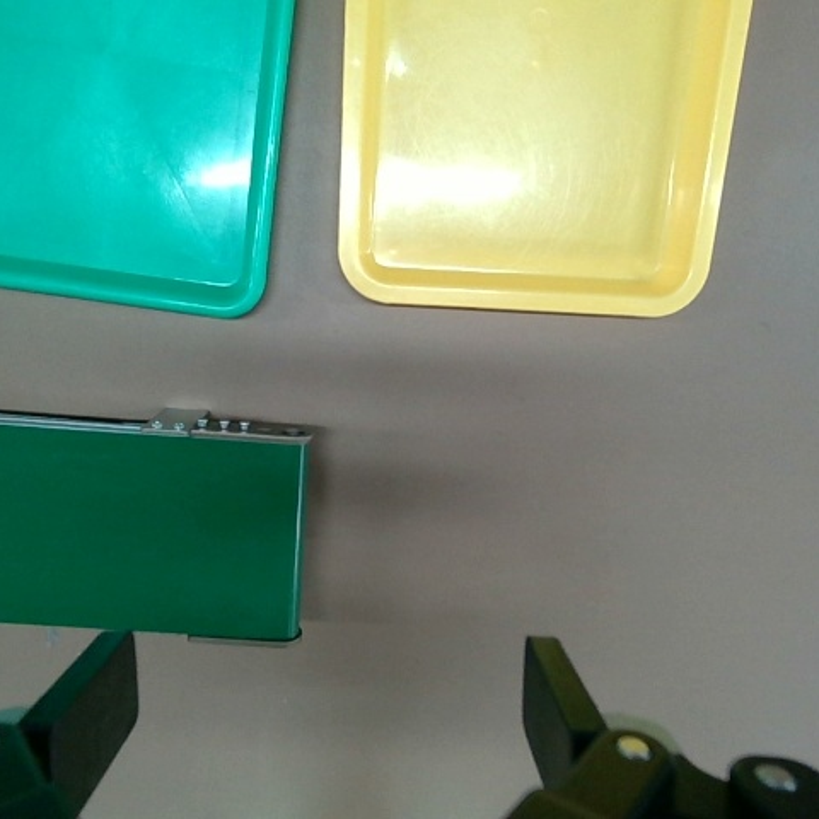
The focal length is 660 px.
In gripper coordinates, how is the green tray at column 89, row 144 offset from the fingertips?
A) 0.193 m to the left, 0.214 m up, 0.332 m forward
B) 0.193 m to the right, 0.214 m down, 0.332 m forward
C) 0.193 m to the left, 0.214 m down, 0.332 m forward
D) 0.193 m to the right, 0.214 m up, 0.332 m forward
A
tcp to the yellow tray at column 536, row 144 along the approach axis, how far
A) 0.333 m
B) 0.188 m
A
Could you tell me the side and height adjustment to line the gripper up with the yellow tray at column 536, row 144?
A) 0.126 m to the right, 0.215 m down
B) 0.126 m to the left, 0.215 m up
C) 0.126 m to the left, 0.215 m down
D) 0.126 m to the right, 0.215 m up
D
